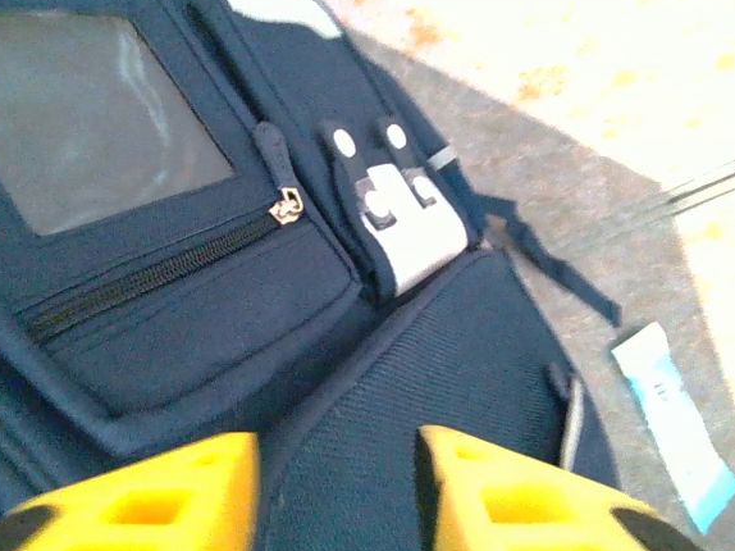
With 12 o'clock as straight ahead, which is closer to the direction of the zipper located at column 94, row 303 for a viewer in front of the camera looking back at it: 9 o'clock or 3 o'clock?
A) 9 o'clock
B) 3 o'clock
B

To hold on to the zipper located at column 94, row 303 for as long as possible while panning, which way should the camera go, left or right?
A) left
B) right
A

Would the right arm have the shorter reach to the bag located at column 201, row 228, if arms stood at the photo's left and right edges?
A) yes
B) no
B

